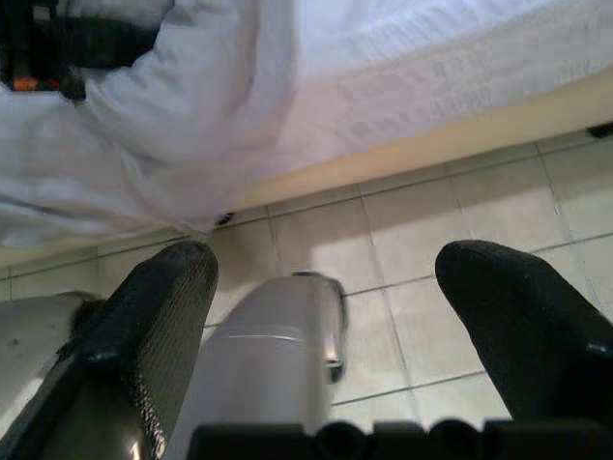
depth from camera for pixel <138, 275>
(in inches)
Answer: 3.0 in
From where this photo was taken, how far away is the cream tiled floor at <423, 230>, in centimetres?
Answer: 76.3 cm
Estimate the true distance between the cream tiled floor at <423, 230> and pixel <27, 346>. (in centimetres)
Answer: 63.8 cm
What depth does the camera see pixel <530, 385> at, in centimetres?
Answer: 7.0 cm
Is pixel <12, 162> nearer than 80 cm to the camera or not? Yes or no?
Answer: yes
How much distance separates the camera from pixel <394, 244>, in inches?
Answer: 29.9 in
